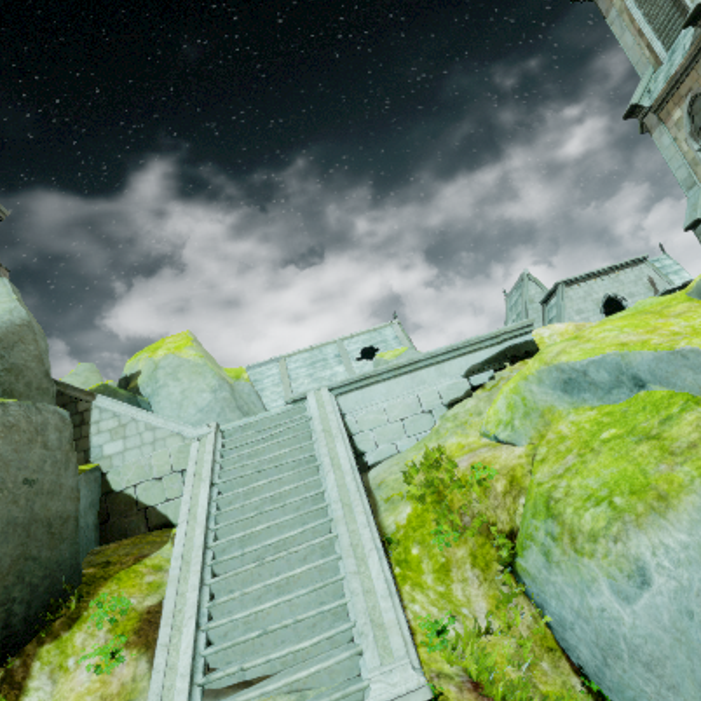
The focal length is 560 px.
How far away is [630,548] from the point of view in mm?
6615

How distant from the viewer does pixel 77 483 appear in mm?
9534

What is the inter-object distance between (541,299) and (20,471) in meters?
34.2

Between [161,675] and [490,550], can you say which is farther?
[490,550]

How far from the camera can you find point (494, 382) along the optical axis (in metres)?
12.7

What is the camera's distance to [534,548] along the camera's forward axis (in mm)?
7842

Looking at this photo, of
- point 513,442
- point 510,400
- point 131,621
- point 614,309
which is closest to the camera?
point 131,621

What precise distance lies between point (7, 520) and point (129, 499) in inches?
162

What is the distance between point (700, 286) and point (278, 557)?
996cm

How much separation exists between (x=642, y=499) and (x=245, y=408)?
1594cm

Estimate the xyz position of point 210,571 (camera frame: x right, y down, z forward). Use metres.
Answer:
(-2.08, 3.30, 9.11)

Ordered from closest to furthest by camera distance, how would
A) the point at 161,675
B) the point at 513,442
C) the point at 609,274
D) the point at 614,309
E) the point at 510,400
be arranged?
the point at 161,675 → the point at 513,442 → the point at 510,400 → the point at 609,274 → the point at 614,309

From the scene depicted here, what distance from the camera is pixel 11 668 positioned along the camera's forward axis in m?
7.98

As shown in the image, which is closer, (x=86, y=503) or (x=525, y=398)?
(x=525, y=398)

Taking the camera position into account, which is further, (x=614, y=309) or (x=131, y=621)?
(x=614, y=309)

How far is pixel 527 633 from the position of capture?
300 inches

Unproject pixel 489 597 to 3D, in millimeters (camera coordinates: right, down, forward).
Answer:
(1998, 3441, 8124)

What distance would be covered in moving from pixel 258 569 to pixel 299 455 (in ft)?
9.30

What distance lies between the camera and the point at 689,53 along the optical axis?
1591 cm

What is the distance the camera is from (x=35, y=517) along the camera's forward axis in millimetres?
8617

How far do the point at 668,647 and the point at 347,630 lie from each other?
3.73m

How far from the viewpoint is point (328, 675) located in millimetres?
7056

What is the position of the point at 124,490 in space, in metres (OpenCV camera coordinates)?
(-4.54, 2.79, 12.23)
